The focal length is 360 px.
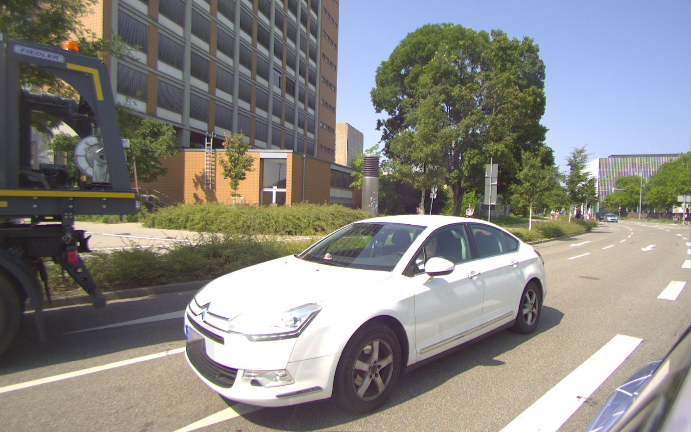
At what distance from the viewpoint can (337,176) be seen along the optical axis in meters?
32.5

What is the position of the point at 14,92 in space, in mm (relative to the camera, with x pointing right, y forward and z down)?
(-4261, 4664, -1498)

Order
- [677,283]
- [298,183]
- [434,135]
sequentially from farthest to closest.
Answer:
[298,183], [434,135], [677,283]

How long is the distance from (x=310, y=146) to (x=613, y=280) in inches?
1960

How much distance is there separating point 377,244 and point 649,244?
1978 cm

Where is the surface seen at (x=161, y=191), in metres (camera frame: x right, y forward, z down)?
(-13.89, 27.57, -1.50)

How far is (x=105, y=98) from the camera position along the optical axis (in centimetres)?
390

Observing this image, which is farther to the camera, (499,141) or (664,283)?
(499,141)

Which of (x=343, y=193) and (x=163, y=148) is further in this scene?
(x=343, y=193)

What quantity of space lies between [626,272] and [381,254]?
325 inches

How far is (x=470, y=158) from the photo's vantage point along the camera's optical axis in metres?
29.5

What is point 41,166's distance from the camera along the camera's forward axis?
5.14m

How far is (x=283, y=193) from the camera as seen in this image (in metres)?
29.3

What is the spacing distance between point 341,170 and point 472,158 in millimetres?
11441

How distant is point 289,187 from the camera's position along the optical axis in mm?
24992

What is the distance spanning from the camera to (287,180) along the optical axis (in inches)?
984

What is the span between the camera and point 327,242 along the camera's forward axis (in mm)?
4307

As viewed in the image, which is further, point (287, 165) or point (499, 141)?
point (499, 141)

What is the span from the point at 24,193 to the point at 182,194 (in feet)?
83.4

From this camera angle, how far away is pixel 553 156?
3278cm

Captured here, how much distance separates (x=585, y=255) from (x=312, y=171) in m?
19.0

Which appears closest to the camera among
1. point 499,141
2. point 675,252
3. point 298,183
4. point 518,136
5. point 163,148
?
point 675,252

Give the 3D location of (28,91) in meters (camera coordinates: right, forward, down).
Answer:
(-4.11, 4.70, -1.52)
